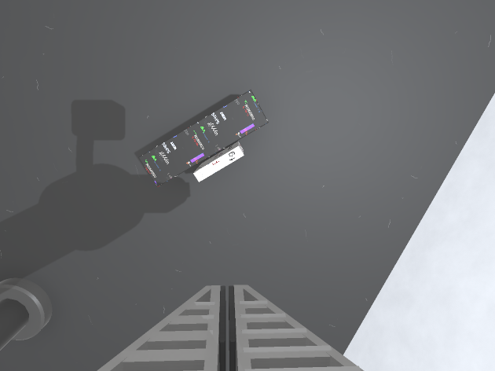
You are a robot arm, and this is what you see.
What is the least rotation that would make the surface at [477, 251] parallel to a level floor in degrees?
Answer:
About 90°.
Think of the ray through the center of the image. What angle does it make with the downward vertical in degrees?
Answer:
About 13°.
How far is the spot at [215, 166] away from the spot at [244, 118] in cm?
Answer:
About 5.7 centimetres.
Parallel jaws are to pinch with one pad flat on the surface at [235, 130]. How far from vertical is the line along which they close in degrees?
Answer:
About 0°.
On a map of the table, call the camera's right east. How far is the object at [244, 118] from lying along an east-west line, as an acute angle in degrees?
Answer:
About 29°.
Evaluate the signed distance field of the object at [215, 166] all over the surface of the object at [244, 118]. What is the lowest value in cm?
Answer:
About 0.5 centimetres.
